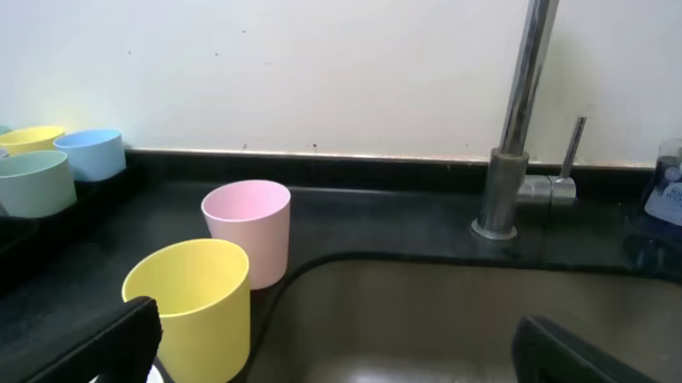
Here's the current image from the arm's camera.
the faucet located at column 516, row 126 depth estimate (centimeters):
36.1
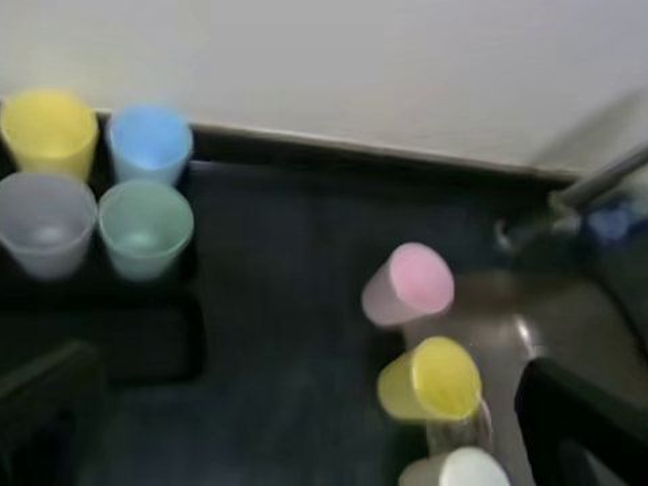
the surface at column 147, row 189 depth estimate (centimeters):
38.6
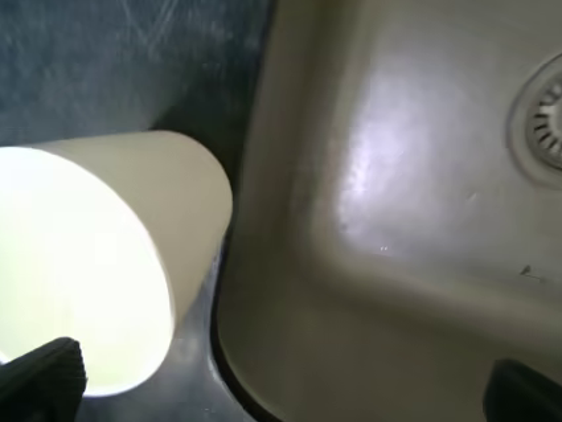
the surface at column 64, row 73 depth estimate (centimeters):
18.2
